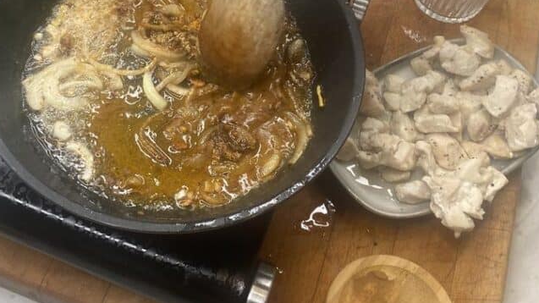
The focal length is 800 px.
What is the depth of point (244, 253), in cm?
51.1
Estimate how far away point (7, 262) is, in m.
0.551
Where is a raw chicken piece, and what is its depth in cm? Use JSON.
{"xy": [454, 203], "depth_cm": 53.4}
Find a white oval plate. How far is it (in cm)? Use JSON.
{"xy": [380, 188], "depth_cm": 55.8}
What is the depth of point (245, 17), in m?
0.518
